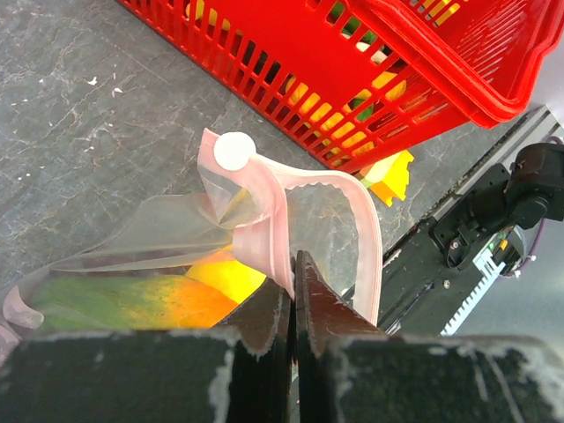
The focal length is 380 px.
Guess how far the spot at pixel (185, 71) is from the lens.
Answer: Roughly 44.7 cm.
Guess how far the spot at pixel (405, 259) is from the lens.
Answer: Roughly 48.0 cm.
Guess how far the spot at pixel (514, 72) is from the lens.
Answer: Roughly 28.6 cm.
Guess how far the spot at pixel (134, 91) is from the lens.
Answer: Roughly 42.0 cm.
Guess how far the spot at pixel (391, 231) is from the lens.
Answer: Roughly 48.7 cm.
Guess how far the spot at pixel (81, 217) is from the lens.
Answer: Roughly 36.9 cm.
